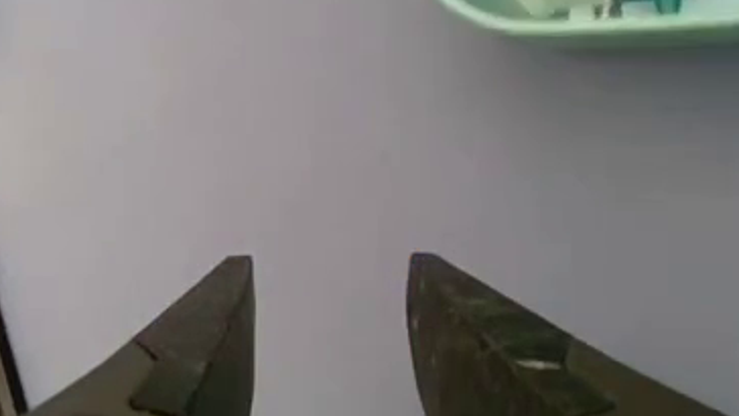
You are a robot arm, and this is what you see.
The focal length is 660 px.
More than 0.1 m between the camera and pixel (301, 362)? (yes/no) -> yes
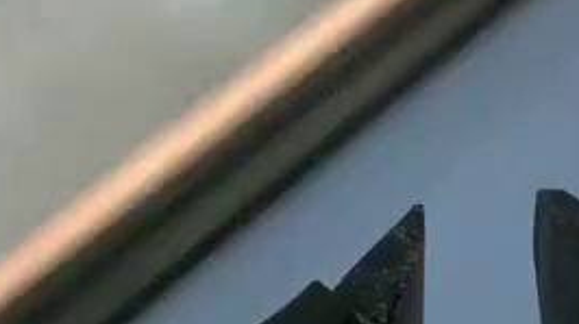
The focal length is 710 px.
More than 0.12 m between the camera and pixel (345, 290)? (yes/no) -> no
